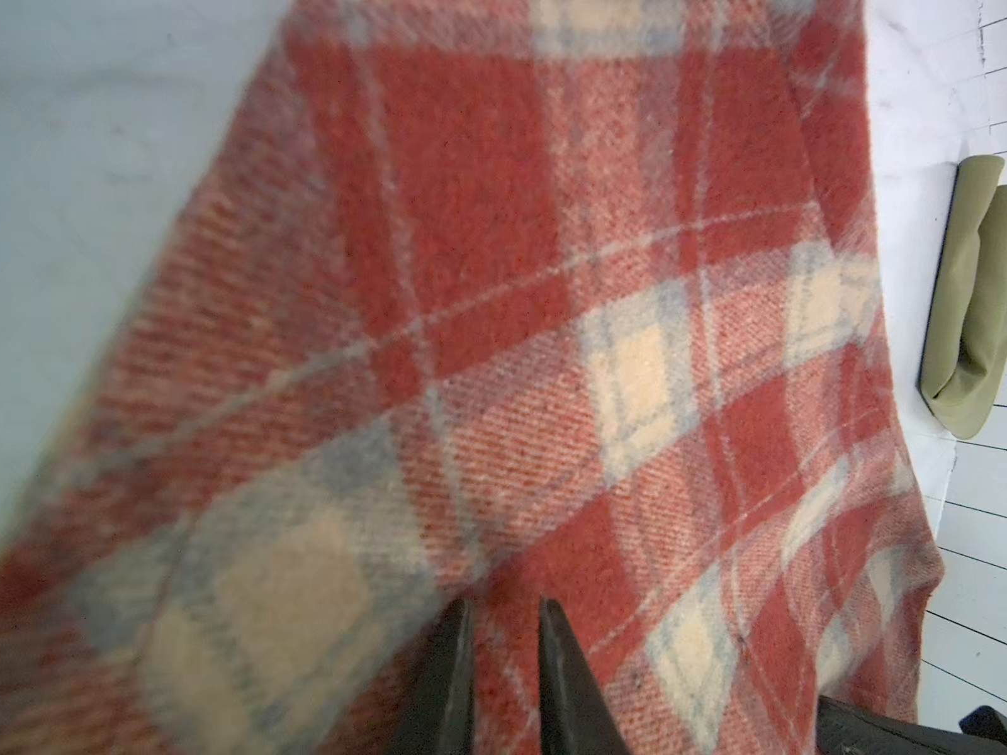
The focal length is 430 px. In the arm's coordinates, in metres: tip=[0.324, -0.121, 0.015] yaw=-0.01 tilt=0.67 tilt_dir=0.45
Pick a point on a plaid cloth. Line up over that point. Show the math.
Plaid cloth: pixel (496, 357)
Spot straight below the gripper: (491, 625)
Error right in the image ≈ 0.004 m
Error up in the image ≈ 0.055 m
Image right, in the arm's axes = (cos(yaw), sin(yaw)) = (cos(-0.01), sin(-0.01)) = (1.000, -0.010)
Image up, in the arm's axes = (-sin(yaw), cos(yaw)) = (0.010, 1.000)
Move = error right * image right + error up * image up = 0.004 * (1.000, -0.010) + 0.055 * (0.010, 1.000) = (0.005, 0.055) m
Target = tip + move = (0.324, -0.121) + (0.005, 0.055) = (0.329, -0.066) m
Length of the move = sqrt(0.005^2 + 0.055^2) = 0.055 m
Lined up before moving (within 0.02 m)? 0.055 >= 0.02, so no
